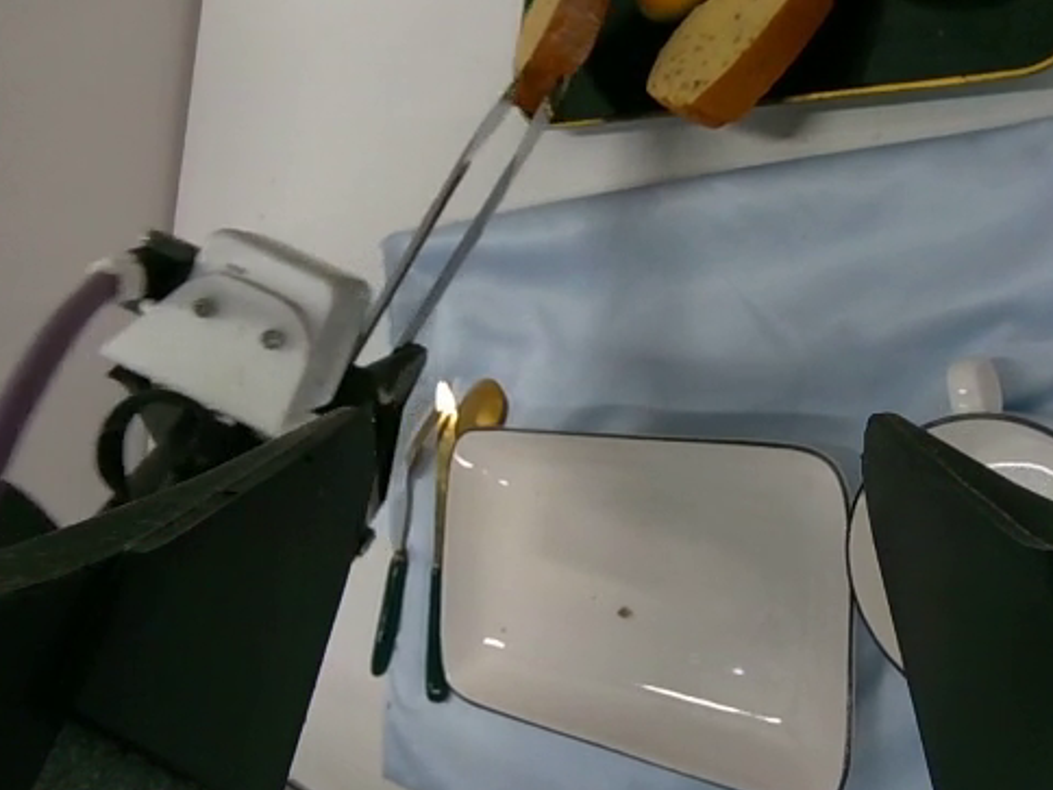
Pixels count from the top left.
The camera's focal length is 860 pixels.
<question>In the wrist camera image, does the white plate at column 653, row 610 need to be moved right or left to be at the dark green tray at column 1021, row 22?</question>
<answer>right</answer>
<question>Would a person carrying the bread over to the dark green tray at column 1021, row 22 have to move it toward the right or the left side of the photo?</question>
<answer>right</answer>
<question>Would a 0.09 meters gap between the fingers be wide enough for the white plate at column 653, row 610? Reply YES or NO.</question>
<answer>NO</answer>
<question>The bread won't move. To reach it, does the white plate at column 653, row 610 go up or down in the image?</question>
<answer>up</answer>
